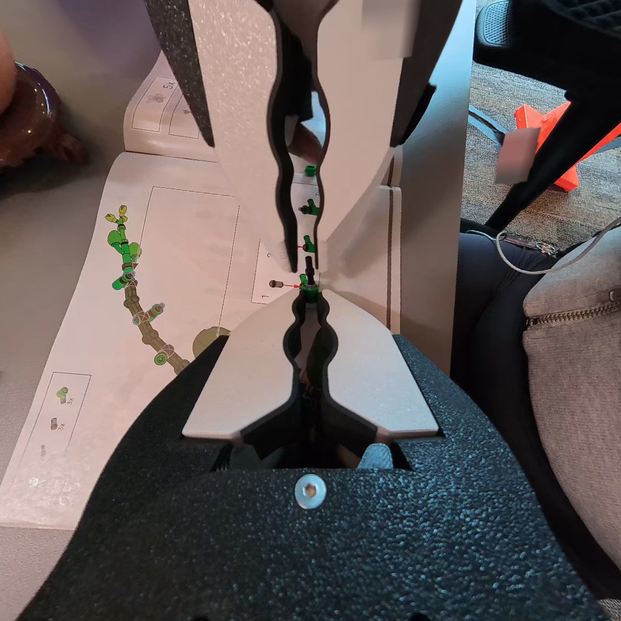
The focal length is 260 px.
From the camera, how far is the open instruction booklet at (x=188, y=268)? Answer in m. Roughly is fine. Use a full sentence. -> The camera is separated from the open instruction booklet at (x=188, y=268) by 0.15 m.
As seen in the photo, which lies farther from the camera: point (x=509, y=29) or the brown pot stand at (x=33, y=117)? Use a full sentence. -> Between point (x=509, y=29) and the brown pot stand at (x=33, y=117), the one lying at greater depth is point (x=509, y=29).
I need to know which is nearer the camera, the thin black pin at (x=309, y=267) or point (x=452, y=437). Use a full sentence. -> Checking the thin black pin at (x=309, y=267) against point (x=452, y=437), the one with less depth is point (x=452, y=437).
